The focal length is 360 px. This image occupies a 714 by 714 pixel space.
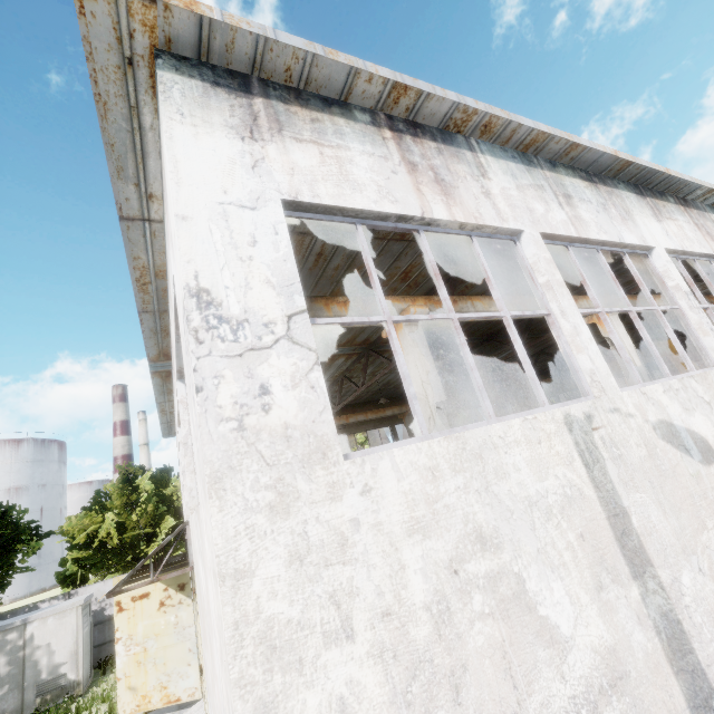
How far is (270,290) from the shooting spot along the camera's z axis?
10.3 ft

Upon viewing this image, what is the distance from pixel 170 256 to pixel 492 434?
4417 millimetres

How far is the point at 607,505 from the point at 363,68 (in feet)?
19.1

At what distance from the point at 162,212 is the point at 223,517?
5.33 metres

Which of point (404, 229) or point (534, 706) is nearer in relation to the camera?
point (534, 706)

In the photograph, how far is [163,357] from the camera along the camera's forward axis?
1084 centimetres

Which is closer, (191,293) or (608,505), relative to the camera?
(191,293)

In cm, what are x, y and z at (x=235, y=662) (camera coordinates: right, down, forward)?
(-69, 175, 204)

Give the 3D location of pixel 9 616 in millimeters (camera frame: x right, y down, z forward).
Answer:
(-16594, 12386, 17047)

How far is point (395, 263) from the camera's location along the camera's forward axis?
9.07m

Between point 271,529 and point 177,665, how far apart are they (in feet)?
42.7

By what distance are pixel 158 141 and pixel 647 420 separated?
7391mm

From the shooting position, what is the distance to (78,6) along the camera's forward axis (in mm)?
3312

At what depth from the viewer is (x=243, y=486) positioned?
242 centimetres

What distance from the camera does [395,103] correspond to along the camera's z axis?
4988 mm

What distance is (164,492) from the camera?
23172mm

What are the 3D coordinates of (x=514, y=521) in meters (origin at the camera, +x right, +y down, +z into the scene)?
(1.42, 1.48, 3.21)

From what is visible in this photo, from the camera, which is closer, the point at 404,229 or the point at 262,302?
the point at 262,302

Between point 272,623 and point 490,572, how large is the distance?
1.77m

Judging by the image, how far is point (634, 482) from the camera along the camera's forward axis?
4.10m

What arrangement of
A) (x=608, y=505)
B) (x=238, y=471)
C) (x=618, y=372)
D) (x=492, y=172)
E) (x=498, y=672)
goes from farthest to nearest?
(x=618, y=372) → (x=492, y=172) → (x=608, y=505) → (x=498, y=672) → (x=238, y=471)

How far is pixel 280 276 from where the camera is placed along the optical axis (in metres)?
3.23

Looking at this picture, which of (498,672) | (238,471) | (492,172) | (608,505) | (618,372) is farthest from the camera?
(618,372)
